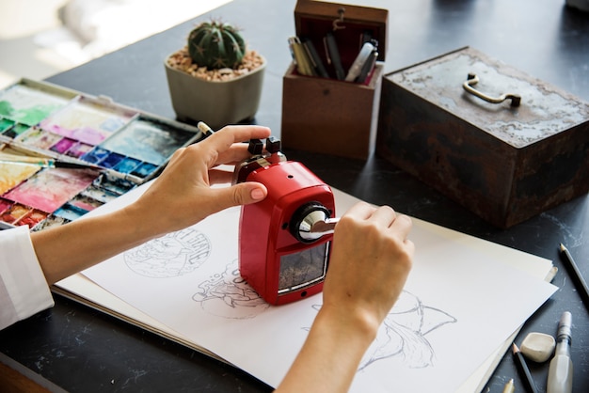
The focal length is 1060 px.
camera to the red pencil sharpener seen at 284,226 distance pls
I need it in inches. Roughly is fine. Roughly 33 inches.
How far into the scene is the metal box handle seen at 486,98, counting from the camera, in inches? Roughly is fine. Roughly 38 inches.
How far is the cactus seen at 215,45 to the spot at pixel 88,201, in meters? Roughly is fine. Roughly 0.20 meters.
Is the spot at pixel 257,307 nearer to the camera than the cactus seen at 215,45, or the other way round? The spot at pixel 257,307.
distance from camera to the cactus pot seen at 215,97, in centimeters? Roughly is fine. Roughly 106 centimeters.
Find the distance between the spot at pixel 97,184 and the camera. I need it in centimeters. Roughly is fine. Roughly 100 centimeters.
